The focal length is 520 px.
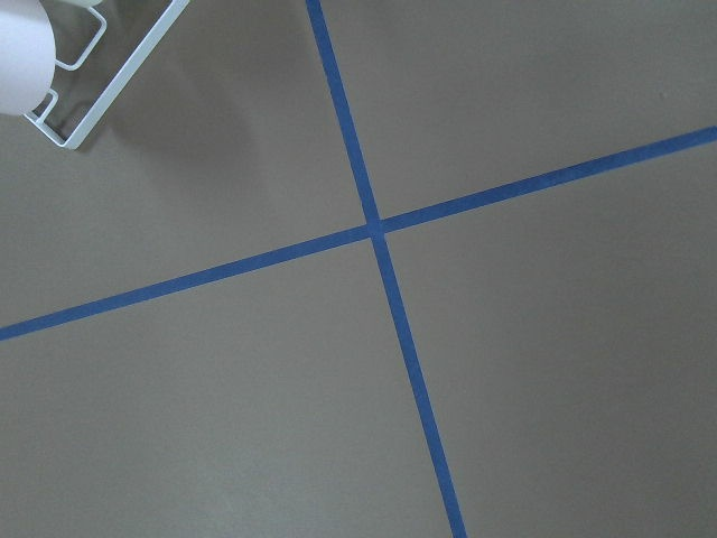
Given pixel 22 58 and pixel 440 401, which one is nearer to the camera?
pixel 22 58

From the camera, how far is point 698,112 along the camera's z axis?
0.339m

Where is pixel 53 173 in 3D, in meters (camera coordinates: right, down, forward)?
(-0.236, -0.076, 0.402)

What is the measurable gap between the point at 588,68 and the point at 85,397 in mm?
444

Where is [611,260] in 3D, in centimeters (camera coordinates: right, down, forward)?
(17.2, -0.8, 35.5)

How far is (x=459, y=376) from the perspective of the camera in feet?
1.233

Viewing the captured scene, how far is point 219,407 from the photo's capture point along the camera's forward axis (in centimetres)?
40.2

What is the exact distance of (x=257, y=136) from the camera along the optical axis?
1.241 ft

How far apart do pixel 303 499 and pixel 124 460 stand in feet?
0.483

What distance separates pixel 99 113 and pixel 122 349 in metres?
0.180

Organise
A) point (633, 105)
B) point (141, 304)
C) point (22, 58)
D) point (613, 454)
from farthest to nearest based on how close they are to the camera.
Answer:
point (141, 304), point (613, 454), point (633, 105), point (22, 58)

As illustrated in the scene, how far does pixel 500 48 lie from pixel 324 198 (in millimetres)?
157

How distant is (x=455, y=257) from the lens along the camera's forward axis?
0.369m

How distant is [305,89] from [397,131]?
0.072m

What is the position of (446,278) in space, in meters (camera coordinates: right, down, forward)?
(0.062, 0.005, 0.371)

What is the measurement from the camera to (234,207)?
1.265ft

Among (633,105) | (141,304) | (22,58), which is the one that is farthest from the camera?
(141,304)

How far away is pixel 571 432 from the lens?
0.369m

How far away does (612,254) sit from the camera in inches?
13.98

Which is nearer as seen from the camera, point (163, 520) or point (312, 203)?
point (312, 203)

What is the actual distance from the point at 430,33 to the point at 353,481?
328mm

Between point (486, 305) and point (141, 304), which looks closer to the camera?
point (486, 305)

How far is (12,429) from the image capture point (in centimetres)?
42.7
